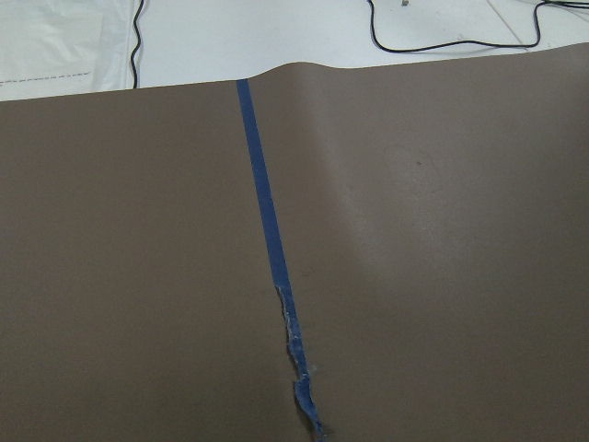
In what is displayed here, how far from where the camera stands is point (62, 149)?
322 millimetres

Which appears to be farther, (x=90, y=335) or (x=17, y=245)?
(x=17, y=245)

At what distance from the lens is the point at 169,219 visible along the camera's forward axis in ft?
0.95

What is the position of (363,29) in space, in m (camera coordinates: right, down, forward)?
(0.096, -0.274, 0.605)

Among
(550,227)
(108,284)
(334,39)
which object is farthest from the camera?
(334,39)

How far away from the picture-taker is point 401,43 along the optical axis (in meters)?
0.59

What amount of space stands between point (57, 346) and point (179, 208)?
4.38 inches

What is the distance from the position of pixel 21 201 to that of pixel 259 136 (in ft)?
0.57

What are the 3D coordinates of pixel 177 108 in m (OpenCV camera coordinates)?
(-0.097, -0.095, 0.351)

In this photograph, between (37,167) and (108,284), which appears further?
(37,167)

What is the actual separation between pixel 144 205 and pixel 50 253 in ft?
0.22

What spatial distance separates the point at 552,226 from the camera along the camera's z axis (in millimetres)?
299

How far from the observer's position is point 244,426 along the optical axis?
0.22 metres

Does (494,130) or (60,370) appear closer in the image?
(60,370)

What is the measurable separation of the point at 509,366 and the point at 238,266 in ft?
0.56

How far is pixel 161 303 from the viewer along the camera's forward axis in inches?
10.17

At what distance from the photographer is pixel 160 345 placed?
24.4cm

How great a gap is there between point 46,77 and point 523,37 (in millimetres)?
645

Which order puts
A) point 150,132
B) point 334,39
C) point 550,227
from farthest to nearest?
1. point 334,39
2. point 150,132
3. point 550,227

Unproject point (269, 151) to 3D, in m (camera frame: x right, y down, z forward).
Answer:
(-0.020, -0.055, 0.328)

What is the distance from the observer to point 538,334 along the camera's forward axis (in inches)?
10.04

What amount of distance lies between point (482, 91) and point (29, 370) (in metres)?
0.40

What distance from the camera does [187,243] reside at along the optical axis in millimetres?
282
